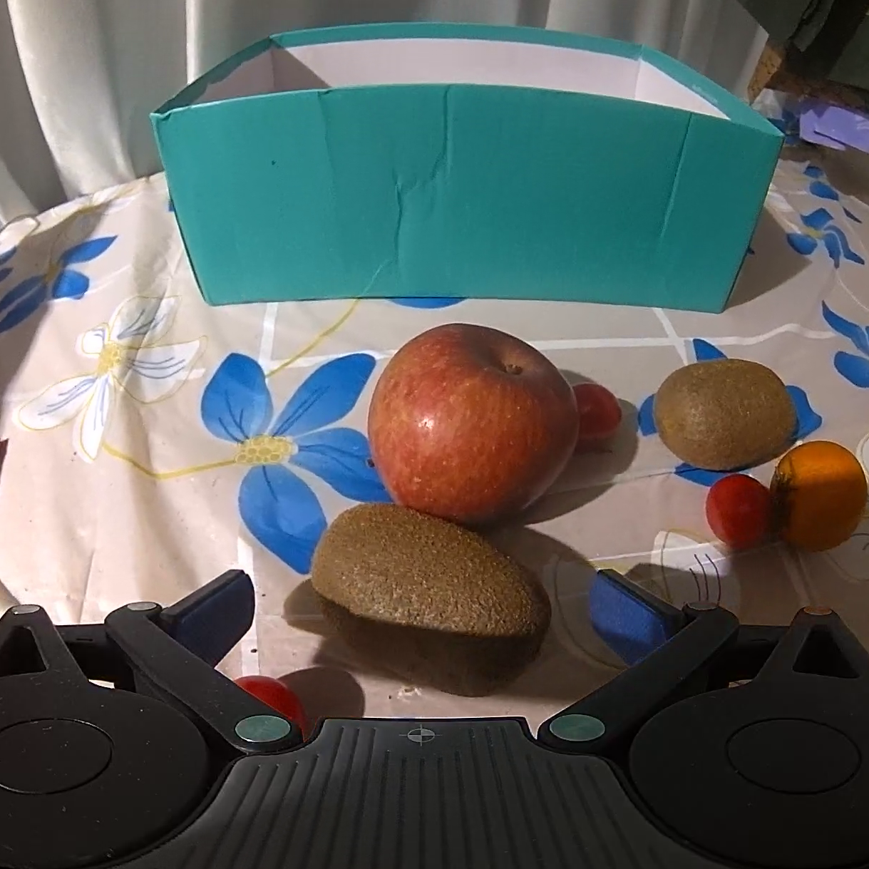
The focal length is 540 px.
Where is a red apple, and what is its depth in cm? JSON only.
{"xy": [475, 420], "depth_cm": 14.2}
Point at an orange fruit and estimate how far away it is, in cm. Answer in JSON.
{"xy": [819, 487], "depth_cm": 14.9}
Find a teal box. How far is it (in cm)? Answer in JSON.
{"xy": [391, 159], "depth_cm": 19.7}
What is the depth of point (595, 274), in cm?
24.1
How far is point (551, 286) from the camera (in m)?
0.249
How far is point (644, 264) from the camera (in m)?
0.234
